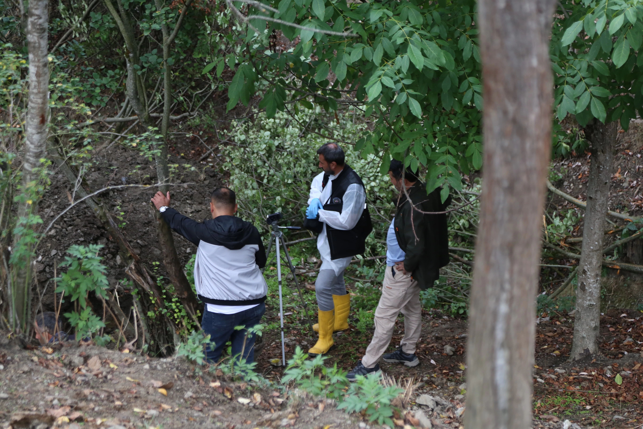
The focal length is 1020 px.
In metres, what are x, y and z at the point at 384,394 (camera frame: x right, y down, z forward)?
(0.36, 1.03, 5.84)

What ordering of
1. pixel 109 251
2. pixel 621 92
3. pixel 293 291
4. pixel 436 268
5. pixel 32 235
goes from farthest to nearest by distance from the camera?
pixel 293 291 → pixel 109 251 → pixel 436 268 → pixel 621 92 → pixel 32 235

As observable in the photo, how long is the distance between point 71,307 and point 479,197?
4694 millimetres

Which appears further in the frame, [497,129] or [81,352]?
[81,352]

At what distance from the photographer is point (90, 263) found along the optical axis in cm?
719

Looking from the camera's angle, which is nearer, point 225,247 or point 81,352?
point 81,352

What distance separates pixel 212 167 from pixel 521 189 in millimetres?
17048

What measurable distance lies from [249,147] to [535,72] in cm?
1416

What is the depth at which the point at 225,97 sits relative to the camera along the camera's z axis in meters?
21.7

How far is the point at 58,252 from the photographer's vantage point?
38.5ft

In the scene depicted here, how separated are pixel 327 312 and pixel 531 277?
28.2ft

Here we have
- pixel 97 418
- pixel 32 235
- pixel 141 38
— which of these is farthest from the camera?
pixel 141 38

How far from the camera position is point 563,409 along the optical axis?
8711 mm

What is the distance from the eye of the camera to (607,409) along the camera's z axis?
8.62m

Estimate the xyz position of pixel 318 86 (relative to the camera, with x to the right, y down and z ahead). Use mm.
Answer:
(-32, -1190, 9469)

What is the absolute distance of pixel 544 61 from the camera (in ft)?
8.73

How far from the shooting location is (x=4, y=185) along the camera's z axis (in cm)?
703

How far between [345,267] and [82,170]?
11.4ft

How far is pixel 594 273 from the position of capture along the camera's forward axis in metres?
10.2

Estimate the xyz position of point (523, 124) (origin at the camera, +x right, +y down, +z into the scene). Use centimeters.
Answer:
(53, -23, 265)

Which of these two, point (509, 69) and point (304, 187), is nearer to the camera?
point (509, 69)

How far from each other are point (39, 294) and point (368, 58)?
314 cm

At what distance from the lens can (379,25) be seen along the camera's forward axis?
6.94 metres
